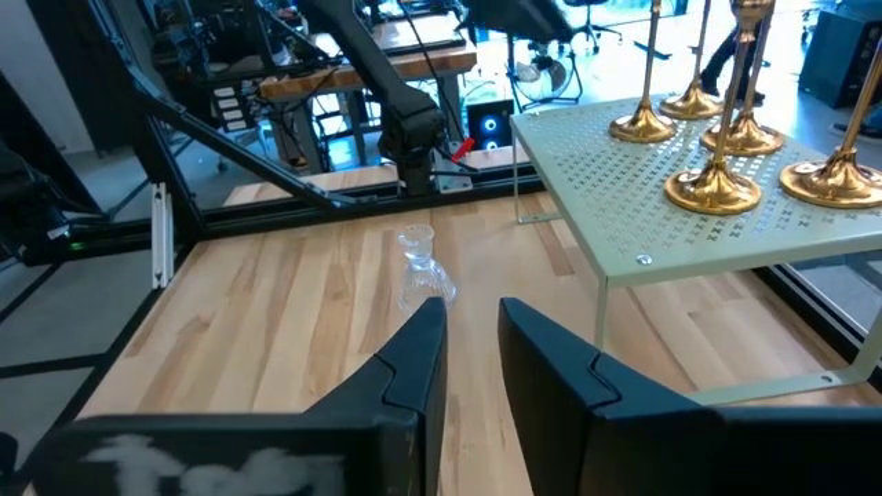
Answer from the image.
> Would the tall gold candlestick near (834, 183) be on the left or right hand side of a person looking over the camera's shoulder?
Right
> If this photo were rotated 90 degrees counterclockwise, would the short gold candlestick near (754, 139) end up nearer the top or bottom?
Top
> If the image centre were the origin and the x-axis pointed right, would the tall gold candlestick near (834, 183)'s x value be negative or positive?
Positive
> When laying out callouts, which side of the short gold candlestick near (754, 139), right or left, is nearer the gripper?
Left
